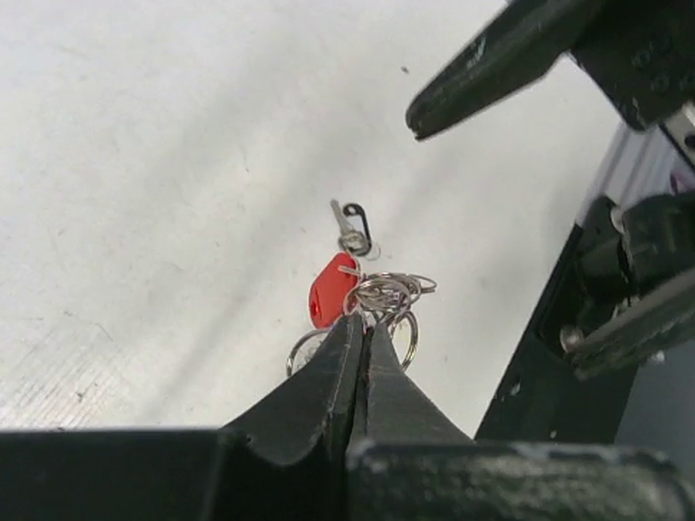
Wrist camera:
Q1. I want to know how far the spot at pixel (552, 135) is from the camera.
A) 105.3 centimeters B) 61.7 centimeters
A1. B) 61.7 centimeters

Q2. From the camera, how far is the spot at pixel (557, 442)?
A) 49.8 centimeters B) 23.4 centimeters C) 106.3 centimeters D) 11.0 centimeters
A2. A) 49.8 centimeters

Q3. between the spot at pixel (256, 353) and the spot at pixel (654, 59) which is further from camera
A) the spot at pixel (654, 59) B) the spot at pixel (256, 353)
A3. B) the spot at pixel (256, 353)

